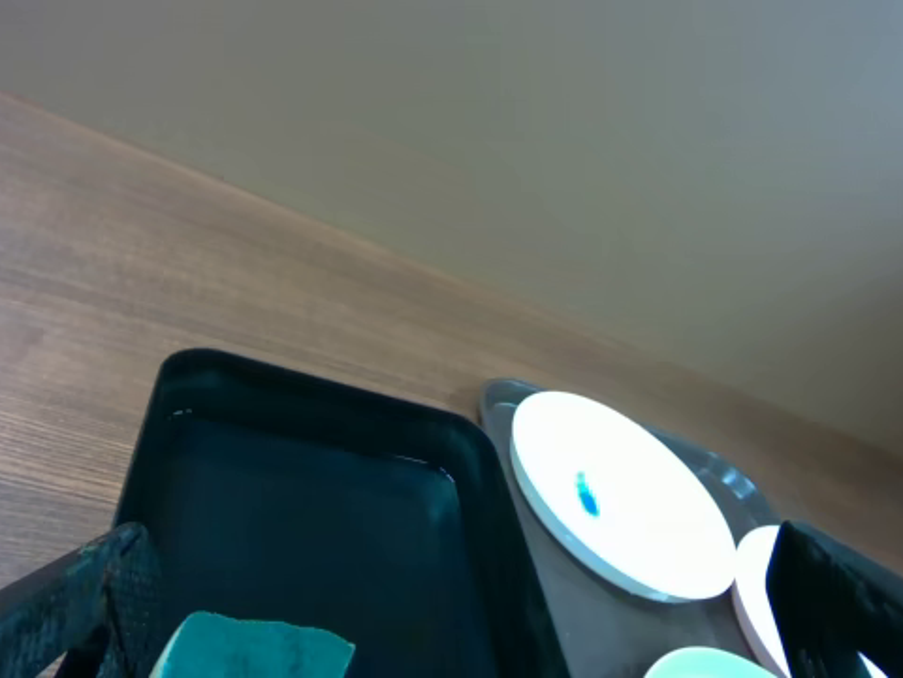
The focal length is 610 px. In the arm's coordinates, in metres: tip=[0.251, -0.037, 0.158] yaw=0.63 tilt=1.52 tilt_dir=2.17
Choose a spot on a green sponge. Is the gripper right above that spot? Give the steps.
Green sponge: at (221, 646)
Going straight down, the gripper lands: below the image
Gap right in the image ≈ -0.018 m
Gap up in the image ≈ 0.063 m
Image right, in the arm's axes = (cos(yaw), sin(yaw)) = (cos(0.63), sin(0.63)) = (0.808, 0.589)
Image up, in the arm's axes = (-sin(yaw), cos(yaw)) = (-0.589, 0.808)
Move = gap right × image right + gap up × image up = -0.018 × (0.808, 0.589) + 0.063 × (-0.589, 0.808) = (-0.052, 0.040) m
New position = tip + move = (0.251, -0.037) + (-0.052, 0.040) = (0.199, 0.003) m
Distance to move = √((-0.052)² + 0.040²) = 0.066 m
Lined up (within 0.02 m)? 0.066 ≥ 0.02, so no
